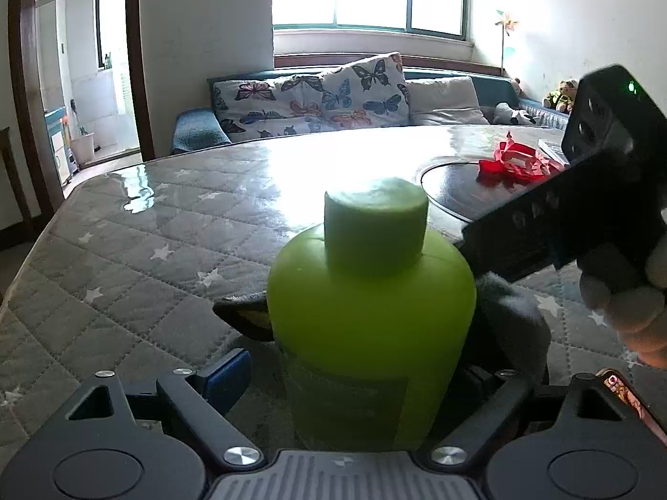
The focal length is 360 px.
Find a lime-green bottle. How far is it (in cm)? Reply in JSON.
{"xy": [371, 299], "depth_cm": 9.1}
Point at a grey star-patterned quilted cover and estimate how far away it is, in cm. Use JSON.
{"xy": [117, 286], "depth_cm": 24.3}
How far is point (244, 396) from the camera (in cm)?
17.2
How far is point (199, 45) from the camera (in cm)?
151.7
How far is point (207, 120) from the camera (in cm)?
132.6
